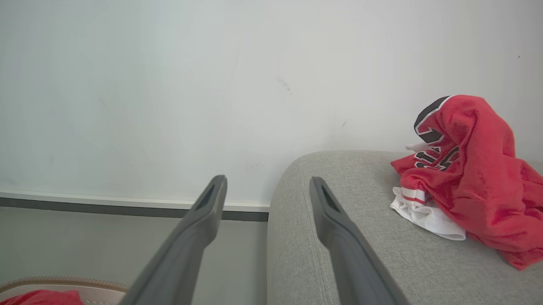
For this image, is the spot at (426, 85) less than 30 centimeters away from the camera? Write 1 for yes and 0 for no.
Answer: 0
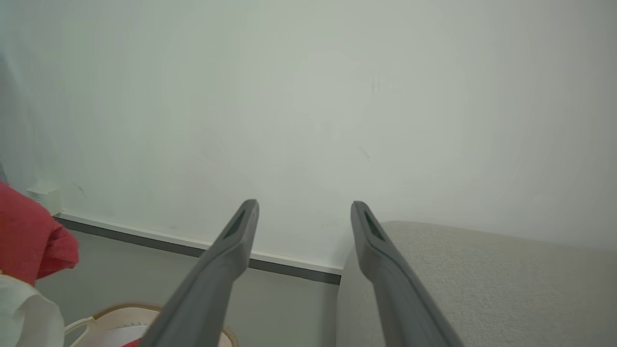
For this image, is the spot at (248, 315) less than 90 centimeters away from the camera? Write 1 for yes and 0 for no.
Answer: 1
